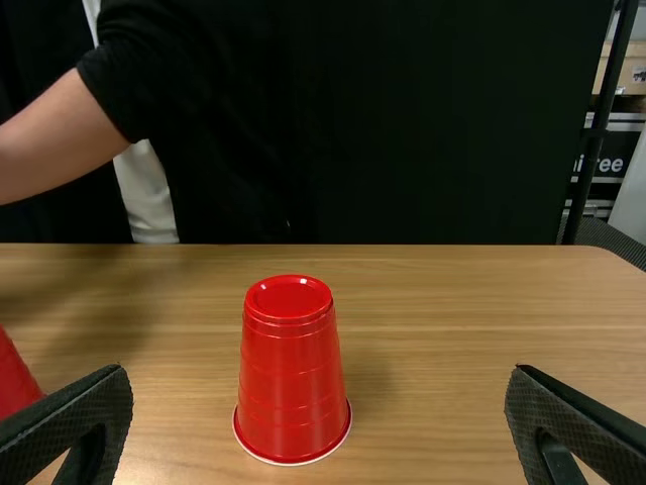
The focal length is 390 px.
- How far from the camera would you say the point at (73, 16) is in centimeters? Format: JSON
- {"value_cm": 55.8}
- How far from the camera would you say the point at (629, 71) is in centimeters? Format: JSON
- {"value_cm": 181.4}
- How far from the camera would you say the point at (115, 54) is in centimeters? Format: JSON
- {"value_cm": 40.6}
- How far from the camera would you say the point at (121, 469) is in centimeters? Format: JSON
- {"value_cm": 27.8}
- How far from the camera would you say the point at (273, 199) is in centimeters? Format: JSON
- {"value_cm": 65.4}
